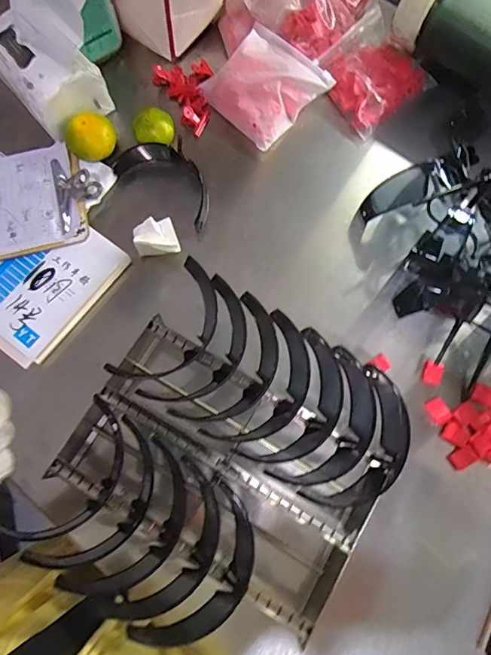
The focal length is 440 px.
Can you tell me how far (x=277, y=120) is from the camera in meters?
0.611

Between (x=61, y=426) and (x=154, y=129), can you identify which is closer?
(x=61, y=426)

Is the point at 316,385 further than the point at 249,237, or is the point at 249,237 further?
the point at 249,237

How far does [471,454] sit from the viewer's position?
20.23 inches

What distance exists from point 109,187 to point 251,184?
19.2cm

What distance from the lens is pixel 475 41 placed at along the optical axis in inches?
21.14

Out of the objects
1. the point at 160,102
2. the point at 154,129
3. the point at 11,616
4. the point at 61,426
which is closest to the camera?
the point at 11,616

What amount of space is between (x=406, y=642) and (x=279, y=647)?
0.136 meters

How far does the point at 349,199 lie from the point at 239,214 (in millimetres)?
150

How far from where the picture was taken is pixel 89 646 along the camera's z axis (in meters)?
0.370

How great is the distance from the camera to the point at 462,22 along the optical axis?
540 mm

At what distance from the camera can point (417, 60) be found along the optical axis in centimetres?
62.9

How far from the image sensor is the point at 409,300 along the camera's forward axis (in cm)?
55.2

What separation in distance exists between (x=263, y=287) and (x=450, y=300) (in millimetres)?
233

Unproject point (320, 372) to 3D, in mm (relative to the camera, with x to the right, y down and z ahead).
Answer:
(79, 47, 467)

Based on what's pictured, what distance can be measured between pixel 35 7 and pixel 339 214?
428 mm

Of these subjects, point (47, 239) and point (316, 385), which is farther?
point (47, 239)

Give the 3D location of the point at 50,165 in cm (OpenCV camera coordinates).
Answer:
(-25.9, -21.5, 58.6)

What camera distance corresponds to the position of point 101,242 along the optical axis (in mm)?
555

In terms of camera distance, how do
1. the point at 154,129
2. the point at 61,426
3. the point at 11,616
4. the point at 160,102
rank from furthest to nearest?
the point at 160,102 > the point at 154,129 > the point at 61,426 > the point at 11,616

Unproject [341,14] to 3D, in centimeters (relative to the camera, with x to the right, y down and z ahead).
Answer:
(13.5, -44.1, 62.4)

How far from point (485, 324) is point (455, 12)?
0.388 m

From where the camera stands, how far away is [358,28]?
634mm
